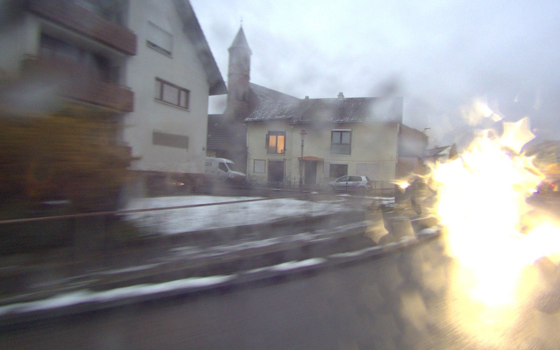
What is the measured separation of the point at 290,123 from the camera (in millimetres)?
30820

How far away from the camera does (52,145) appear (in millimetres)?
4864

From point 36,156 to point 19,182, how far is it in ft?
1.50

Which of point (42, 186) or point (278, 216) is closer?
point (42, 186)

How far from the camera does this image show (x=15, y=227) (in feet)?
16.4

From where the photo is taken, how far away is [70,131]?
5047 mm

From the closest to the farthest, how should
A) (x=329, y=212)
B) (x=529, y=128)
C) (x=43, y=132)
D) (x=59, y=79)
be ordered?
(x=43, y=132) → (x=59, y=79) → (x=329, y=212) → (x=529, y=128)

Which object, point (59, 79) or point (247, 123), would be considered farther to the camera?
point (247, 123)

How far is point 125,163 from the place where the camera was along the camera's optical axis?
19.2 ft

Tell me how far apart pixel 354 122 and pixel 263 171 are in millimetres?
9856

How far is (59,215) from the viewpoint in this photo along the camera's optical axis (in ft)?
16.8

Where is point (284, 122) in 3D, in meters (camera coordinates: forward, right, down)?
(31.00, 0.49, -4.98)

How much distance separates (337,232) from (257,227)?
1.83 metres

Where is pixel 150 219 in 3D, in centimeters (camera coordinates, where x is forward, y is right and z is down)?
(698, -286, 94)

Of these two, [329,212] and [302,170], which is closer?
[329,212]

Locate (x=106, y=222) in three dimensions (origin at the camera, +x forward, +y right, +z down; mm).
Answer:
(6080, -3329, 874)

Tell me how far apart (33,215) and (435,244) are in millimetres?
8379

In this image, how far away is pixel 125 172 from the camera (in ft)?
19.1

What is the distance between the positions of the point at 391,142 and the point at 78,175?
2566cm

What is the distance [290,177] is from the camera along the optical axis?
1159 inches

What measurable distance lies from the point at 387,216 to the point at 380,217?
0.72ft

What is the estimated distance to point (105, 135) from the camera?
5577 millimetres

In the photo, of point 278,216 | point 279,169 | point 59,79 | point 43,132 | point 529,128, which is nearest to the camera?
point 43,132
